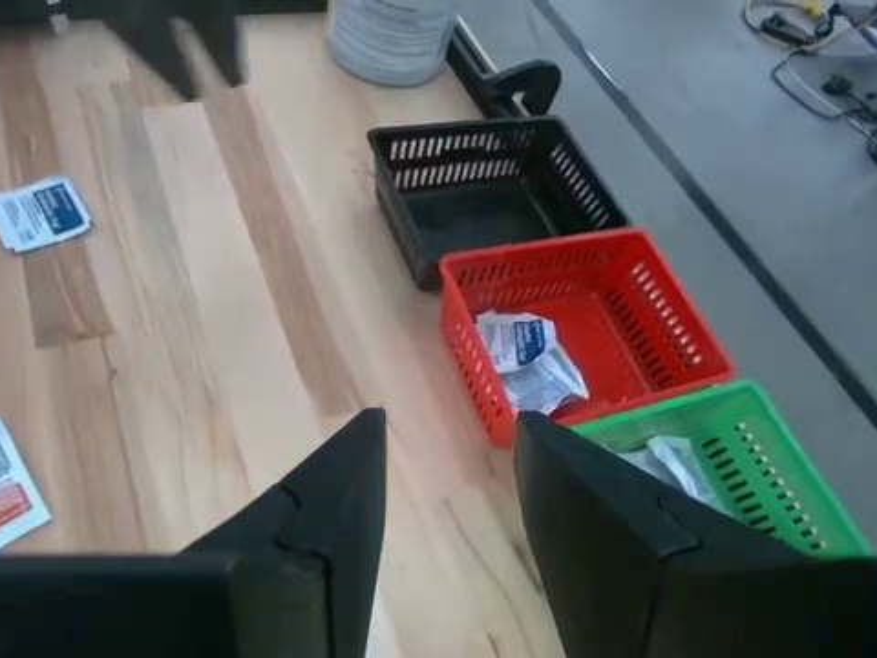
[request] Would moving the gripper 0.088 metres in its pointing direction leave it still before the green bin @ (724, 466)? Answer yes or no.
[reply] yes
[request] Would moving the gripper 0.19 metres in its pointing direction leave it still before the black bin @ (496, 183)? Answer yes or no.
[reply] yes
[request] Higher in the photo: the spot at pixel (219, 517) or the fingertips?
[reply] the fingertips
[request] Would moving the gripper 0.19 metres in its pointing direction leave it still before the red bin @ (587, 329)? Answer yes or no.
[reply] yes
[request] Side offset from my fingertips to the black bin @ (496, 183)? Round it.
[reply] right: 7 centimetres
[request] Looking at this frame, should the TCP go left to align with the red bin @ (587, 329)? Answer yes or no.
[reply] no
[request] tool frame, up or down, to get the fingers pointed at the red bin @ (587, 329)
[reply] down
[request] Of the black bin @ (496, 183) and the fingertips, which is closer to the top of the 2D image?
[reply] the black bin @ (496, 183)
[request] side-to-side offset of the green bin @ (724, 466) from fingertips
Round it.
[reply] right: 19 centimetres
